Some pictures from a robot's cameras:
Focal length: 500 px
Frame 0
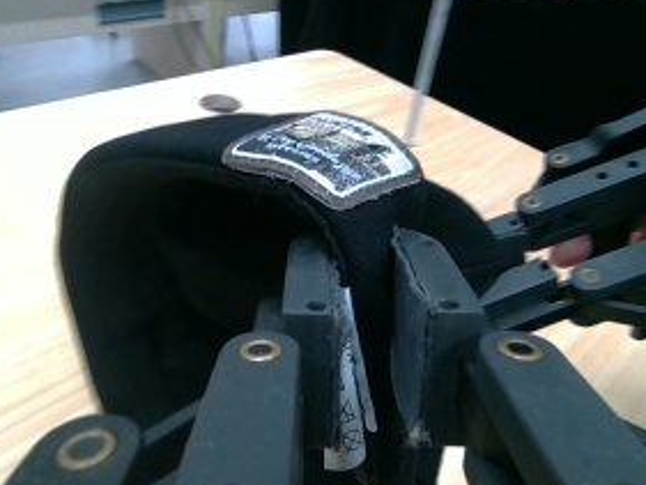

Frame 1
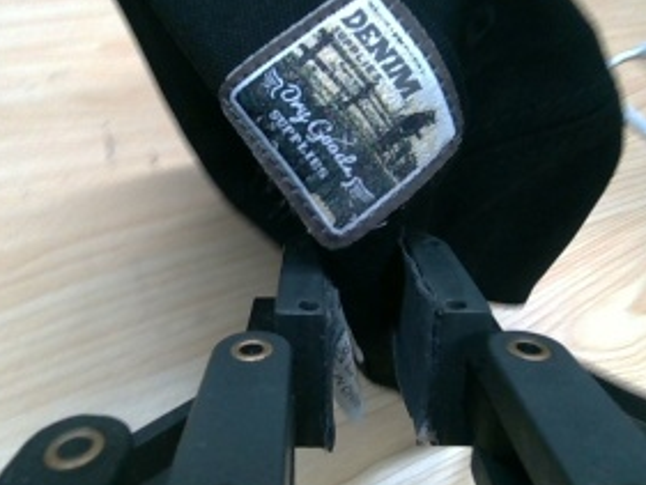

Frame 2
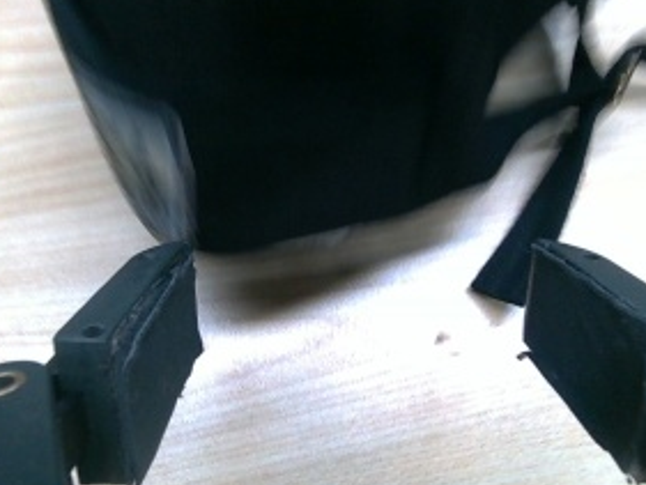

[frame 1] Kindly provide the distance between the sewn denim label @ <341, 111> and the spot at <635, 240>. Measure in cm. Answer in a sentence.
My estimate is 24.3 cm.
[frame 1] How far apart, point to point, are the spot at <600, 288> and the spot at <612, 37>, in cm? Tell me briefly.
Around 26.5 cm.
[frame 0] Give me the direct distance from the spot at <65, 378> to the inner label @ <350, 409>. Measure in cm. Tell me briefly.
Around 24.4 cm, point to point.
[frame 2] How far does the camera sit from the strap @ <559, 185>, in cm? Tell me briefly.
Looks like 16.7 cm.
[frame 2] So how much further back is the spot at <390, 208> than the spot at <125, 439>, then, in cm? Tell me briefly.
Estimated 8.4 cm.
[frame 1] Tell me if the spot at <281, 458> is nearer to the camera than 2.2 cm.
Nope
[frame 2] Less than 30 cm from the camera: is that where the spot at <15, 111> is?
Yep
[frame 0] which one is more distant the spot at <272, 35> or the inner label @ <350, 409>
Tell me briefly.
The spot at <272, 35>, I'd say.
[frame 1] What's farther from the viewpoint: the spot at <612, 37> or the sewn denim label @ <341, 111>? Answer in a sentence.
I'd go with the spot at <612, 37>.
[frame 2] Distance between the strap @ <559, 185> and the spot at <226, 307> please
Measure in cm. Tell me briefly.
Looks like 11.6 cm.
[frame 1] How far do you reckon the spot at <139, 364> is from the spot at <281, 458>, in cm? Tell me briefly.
roughly 15.8 cm
